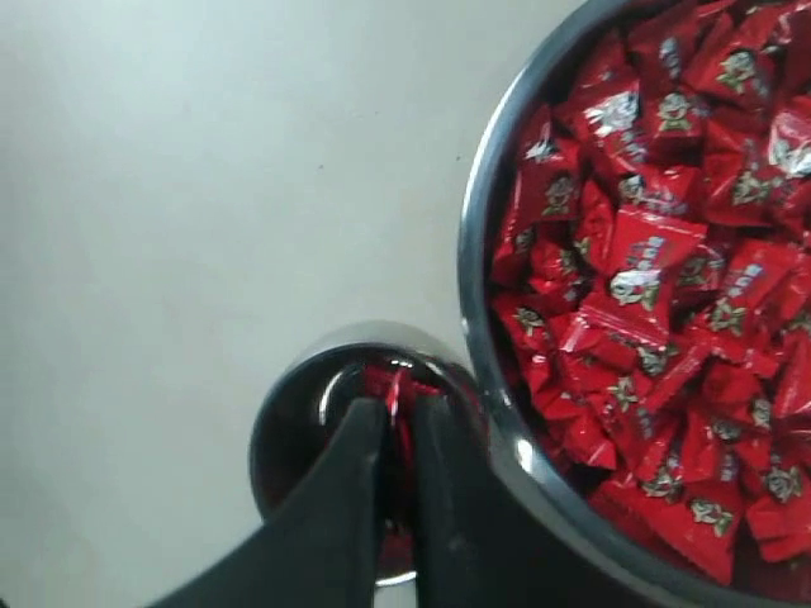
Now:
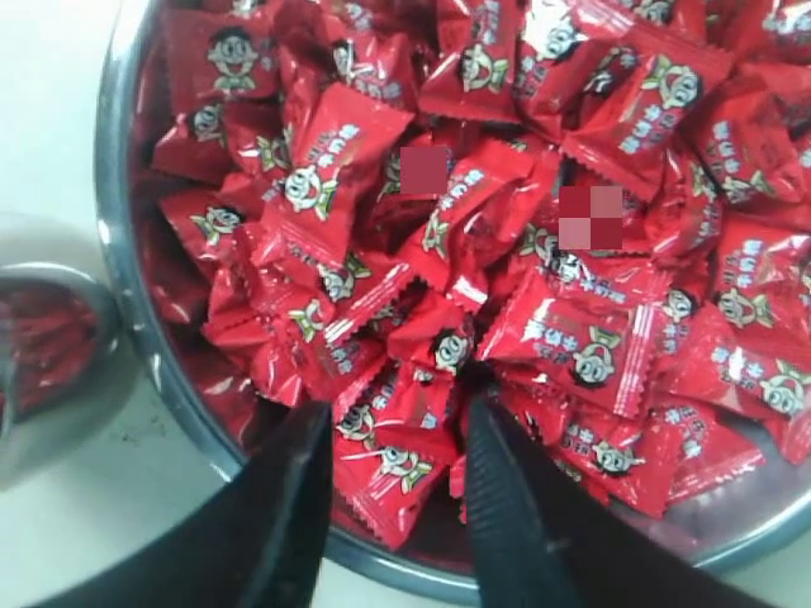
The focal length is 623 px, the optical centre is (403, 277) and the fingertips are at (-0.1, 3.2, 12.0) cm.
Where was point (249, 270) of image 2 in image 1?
[559, 356]
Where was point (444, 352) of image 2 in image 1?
[759, 412]
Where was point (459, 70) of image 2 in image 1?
[732, 190]
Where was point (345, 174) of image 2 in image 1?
[663, 274]
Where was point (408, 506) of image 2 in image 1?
[724, 548]
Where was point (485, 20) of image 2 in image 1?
[750, 154]
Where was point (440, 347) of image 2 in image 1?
[755, 408]
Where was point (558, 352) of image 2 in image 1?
out of view
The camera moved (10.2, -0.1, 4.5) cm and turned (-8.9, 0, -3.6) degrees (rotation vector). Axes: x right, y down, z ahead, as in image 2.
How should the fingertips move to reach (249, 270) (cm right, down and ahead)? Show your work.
Same point in image 1: (559, 356)
Lens distortion: small
Corrected for the turn = (559, 356) rotated by (8.9, 0, 3.6) degrees = (555, 268)
Disparity in x = 555 - 249 = 306 px
Pixels from centre = 555 - 403 = 152 px
Depth = (focal length * move right - pixels from centre * move ahead) / disparity = (623 * 10.2 - 152 * 4.5) / 306 = (6354.6 - 684) / 306 = 5670.6 / 306 = 18.5 cm
Right of the camera = (x - centre x) * depth / focal length = (249 - 403) * 18.5 / 623 = -4.6 cm
Down from the camera = (y - centre y) * depth / focal length = (270 - 277) * 18.5 / 623 = -0.2 cm
Offset = (right, down, depth) - fingertips = (-4.6, -0.2, 18.5) - (-0.1, 3.2, 12.0) = (-4.5, -3.4, 6.5) cm
Between the fingers? no
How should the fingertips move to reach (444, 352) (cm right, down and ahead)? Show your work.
Same point in image 1: (759, 412)
Lens distortion: small
Corrected for the turn = (759, 412) rotated by (8.9, 0, 3.6) degrees = (745, 335)
Disparity in x = 745 - 444 = 301 px
Pixels from centre = 745 - 403 = 342 px
Depth = (focal length * move right - pixels from centre * move ahead) / disparity = (623 * 10.2 - 342 * 4.5) / 301 = (6354.6 - 1539) / 301 = 4815.6 / 301 = 16.0 cm
Right of the camera = (x - centre x) * depth / focal length = (444 - 403) * 16.0 / 623 = 1.1 cm
Down from the camera = (y - centre y) * depth / focal length = (352 - 277) * 16.0 / 623 = 1.9 cm
Offset = (right, down, depth) - fingertips = (1.1, 1.9, 16.0) - (-0.1, 3.2, 12.0) = (1.2, -1.3, 4.0) cm
Between the fingers? no
